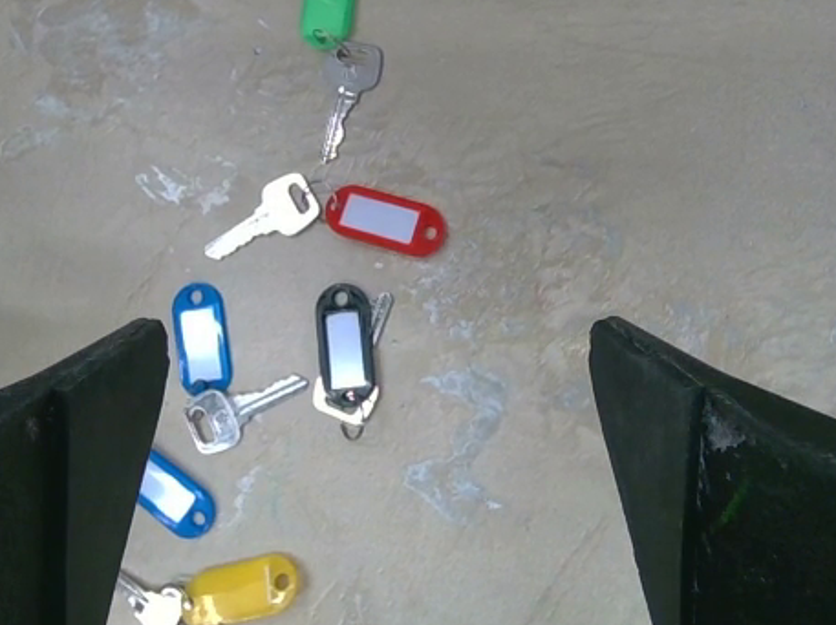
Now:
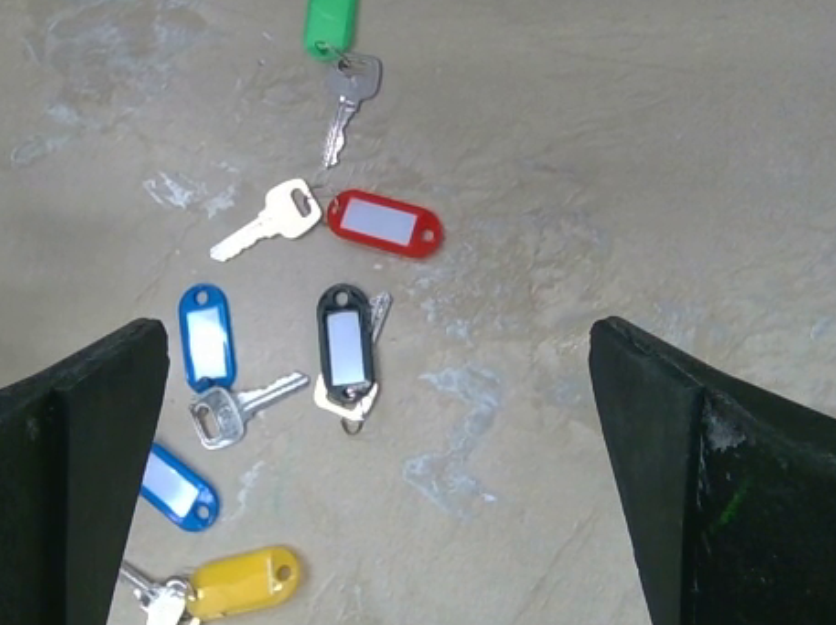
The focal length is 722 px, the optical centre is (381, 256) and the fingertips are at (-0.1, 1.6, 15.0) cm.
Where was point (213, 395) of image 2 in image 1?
[208, 398]
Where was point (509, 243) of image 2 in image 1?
[515, 242]
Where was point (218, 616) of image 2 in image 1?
out of view
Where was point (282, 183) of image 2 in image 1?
[279, 178]
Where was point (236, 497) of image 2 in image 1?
[233, 503]
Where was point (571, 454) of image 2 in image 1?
[579, 460]
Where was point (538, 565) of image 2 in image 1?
[545, 575]
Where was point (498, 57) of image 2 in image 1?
[504, 46]
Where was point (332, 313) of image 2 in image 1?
[331, 313]
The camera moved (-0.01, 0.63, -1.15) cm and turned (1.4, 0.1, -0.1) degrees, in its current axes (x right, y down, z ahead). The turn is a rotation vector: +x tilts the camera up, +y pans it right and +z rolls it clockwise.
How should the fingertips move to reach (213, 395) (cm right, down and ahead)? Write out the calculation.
Same point in image 1: (208, 398)
Lens distortion: small
Without the rotation = (208, 398) rotated by (-1.4, -0.1, 0.1) degrees = (206, 416)
Parallax in y = 416 - 395 = 21 px
Pixels from centre = 416 - 256 = 160 px
Depth = (focal length × move down - pixels from centre × move ahead) / parallax = (722 × 0.63 - 160 × (-1.15)) / 21 = (454.86 - (-184)) / 21 = 638.86 / 21 = 30.4 cm
Right of the camera = (x - centre x) × depth / focal length = (213 - 381) × 30.4 / 722 = -7.1 cm
Down from the camera = (y - centre y) × depth / focal length = (395 - 256) × 30.4 / 722 = 5.9 cm
Offset = (right, down, depth) - fingertips = (-7.1, 5.9, 30.4) - (-0.1, 1.6, 15.0) = (-7.0, 4.3, 15.4) cm
Between the fingers? no
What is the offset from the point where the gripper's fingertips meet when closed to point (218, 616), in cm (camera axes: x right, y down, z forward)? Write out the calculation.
Same point in image 1: out of view, so can't triangulate
Depth by eye ≈ 28.6 cm
Right of the camera ≈ -6.5 cm
Down from the camera ≈ 14.5 cm
Offset = (right, down, depth) - fingertips = (-6.5, 14.5, 28.6) - (-0.1, 1.6, 15.0) = (-6.4, 12.9, 13.6) cm
Between the fingers? no
